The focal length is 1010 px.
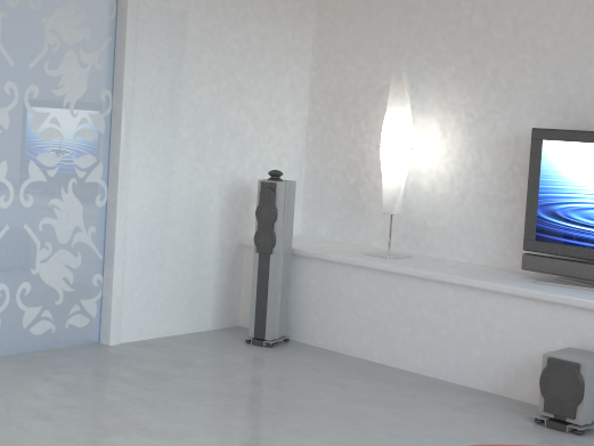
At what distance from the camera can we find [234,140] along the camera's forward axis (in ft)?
23.6

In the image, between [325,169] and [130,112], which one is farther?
[325,169]

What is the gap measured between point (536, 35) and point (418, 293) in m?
1.79

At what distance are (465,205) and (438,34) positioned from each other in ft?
3.90

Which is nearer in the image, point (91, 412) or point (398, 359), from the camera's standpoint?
point (91, 412)

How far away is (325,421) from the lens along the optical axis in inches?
205

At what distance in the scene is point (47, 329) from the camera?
6.32 meters

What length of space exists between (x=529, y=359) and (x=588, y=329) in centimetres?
42

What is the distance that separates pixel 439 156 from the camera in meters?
6.91

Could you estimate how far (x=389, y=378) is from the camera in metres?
6.20

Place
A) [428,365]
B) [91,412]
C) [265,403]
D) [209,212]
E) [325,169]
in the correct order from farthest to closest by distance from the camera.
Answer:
[325,169] > [209,212] > [428,365] > [265,403] > [91,412]

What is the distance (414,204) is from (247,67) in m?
1.53

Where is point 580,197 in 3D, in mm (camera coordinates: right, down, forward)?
(1668, -149, 5957)

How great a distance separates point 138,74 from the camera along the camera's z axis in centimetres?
649

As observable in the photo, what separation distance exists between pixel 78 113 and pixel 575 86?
309 centimetres

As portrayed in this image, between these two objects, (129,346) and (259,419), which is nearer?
(259,419)

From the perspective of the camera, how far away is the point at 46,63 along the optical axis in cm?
608

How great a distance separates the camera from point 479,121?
6686 millimetres

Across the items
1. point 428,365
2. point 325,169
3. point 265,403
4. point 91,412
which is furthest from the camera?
point 325,169

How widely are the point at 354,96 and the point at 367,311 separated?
1.70 m

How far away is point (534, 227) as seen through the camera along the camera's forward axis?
6.17 m

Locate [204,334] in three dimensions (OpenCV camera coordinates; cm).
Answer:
(-64, 77, 707)

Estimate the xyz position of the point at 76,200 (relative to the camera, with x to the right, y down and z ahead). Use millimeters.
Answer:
(-1389, -145, 6369)
